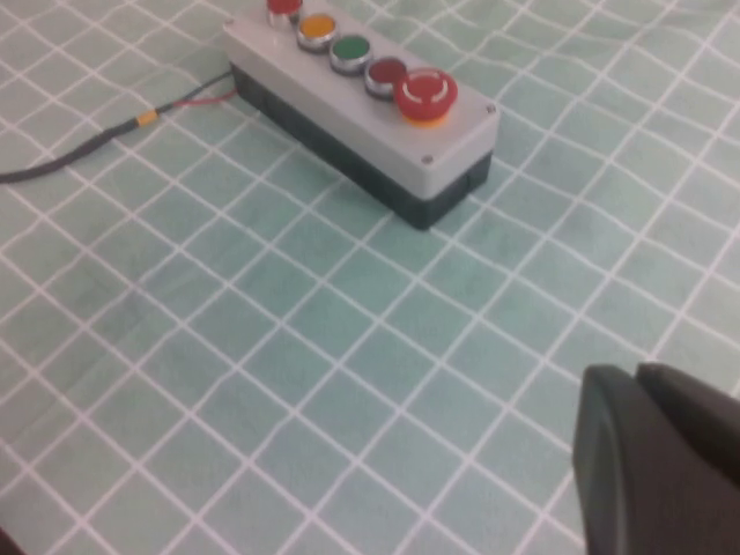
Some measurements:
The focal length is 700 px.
Prompt: Point 693,111 is how far from the camera?
Response: 52.1 cm.

Prompt: What depth would a depth sensor at the camera report for point 698,290?
Response: 44.0 cm.

Prompt: ok so point 488,30 and point 236,360, which one is further away from the camera in this shot
Response: Point 488,30.

Prompt: Camera-to-point 104,90 range?
Response: 55.8 cm.

Prompt: So how far is point 693,111 from point 104,90?
Response: 45.1 cm.

Prompt: Would you say point 324,486 sits under 30 cm away from the camera? (Y/N)
Response: N.

Prompt: Give me the range from the camera to point 212,487.
Response: 38.4 cm.

